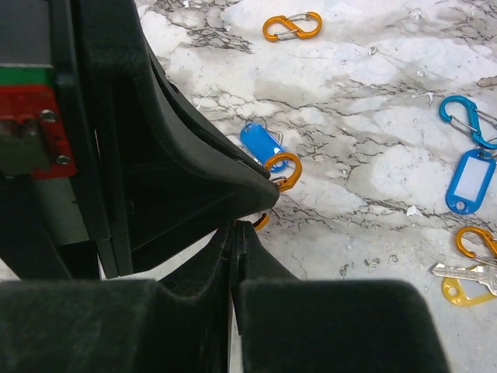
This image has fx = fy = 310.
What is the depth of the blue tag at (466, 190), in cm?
21.9
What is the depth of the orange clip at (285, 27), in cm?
25.9
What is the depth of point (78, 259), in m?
0.090
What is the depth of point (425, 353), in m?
0.030
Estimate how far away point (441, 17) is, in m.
0.241
